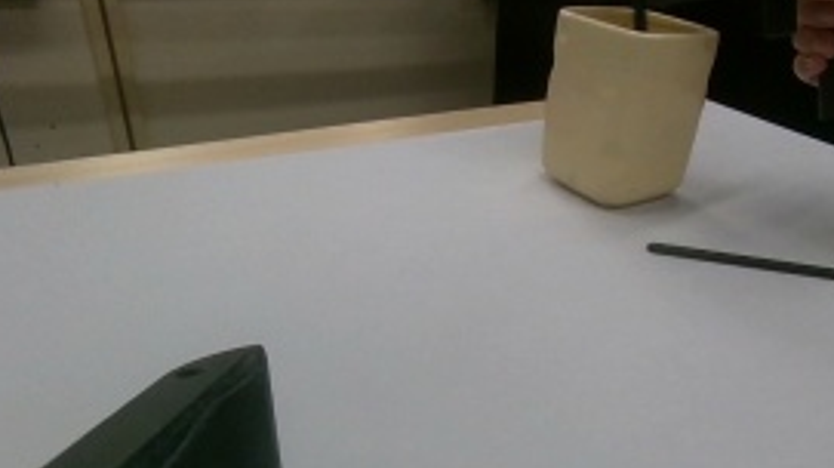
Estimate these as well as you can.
4.4 cm of clearance, enough for the cup located at <623, 103>? no
How far into the scene is the cup located at <623, 103>, counting from the camera? Report lengths in cm. 39.6 cm
